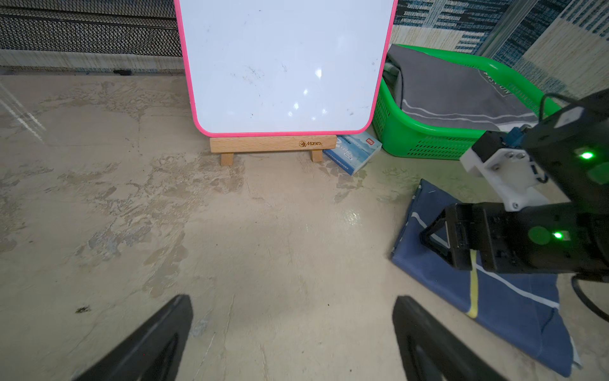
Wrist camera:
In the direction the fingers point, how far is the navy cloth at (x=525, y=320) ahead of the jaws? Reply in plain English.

It's 104 millimetres.

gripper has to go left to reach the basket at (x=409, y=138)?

no

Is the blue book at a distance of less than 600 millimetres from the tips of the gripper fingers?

yes

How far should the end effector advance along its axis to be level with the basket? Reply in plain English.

Around 287 millimetres forward.

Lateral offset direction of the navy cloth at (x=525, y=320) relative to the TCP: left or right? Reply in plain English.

Should be right.

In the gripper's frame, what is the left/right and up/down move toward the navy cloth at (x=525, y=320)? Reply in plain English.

Move the gripper 289 millimetres right and 174 millimetres down.

